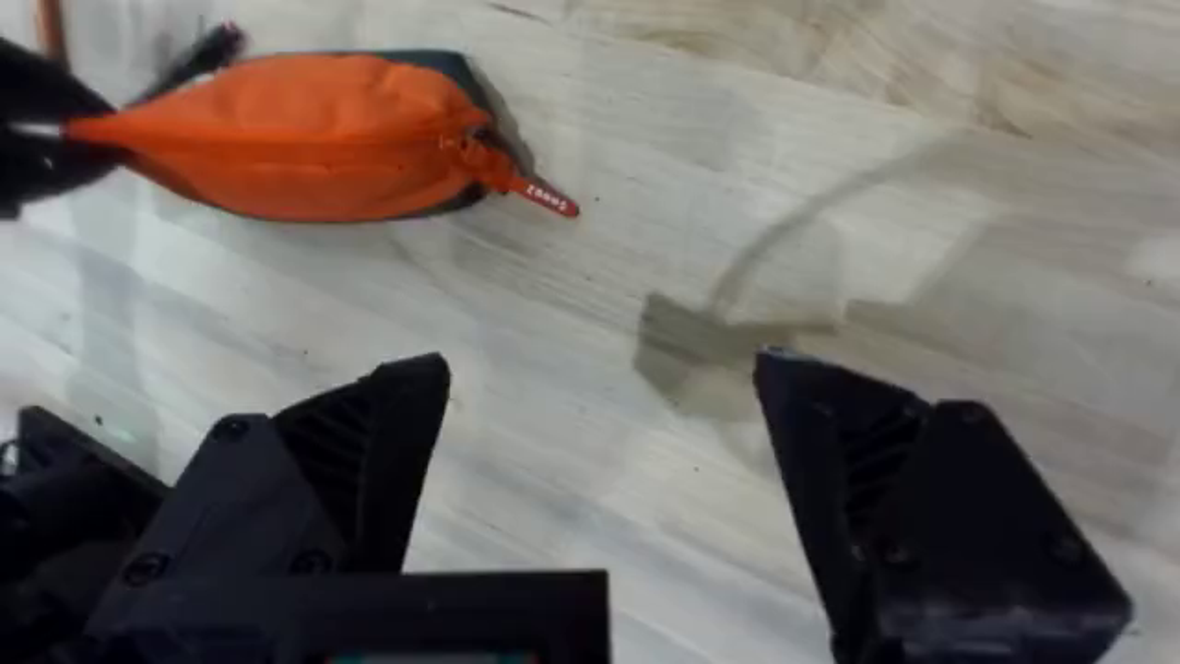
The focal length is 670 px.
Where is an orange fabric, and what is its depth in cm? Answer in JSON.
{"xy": [308, 137], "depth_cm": 28.3}
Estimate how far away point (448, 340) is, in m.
0.38
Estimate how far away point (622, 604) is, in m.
0.36
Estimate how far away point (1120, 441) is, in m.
0.26
